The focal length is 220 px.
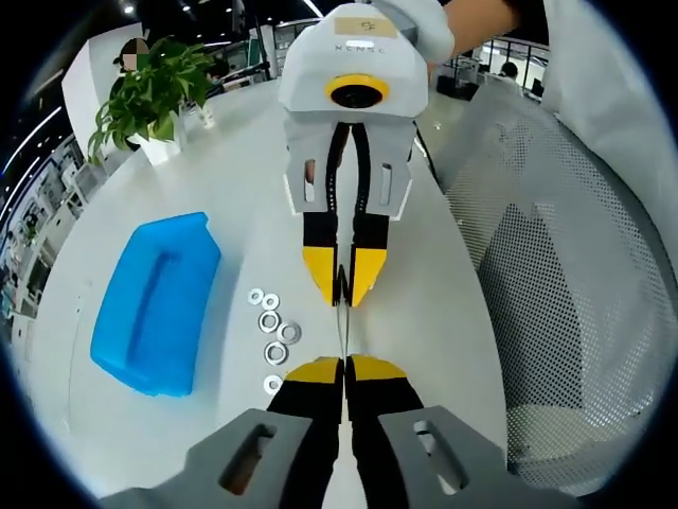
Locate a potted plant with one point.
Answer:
[160, 89]

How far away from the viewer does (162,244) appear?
0.202m

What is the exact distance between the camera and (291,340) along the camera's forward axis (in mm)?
160

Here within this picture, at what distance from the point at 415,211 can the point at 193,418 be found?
0.301m

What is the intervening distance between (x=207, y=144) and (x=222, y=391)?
0.546 meters

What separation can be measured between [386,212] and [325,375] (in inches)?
3.93

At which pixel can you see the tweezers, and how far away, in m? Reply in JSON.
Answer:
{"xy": [341, 323], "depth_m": 0.168}

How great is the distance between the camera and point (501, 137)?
0.186m

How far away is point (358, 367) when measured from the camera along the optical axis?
95mm

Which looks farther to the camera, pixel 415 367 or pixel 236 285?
pixel 236 285

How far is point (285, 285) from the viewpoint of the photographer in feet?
0.626

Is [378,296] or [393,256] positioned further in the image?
[393,256]

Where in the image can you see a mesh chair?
(561, 276)

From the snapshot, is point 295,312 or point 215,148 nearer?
point 295,312

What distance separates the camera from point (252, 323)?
16.9 centimetres

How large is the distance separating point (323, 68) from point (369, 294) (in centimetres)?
16.0

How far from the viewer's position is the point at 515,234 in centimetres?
17.6

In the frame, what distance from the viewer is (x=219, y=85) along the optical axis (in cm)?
130.3

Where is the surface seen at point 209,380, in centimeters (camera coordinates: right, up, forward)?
(-11.0, -10.1, 13.8)

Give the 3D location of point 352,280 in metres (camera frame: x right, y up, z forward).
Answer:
(0.006, -0.017, 0.152)
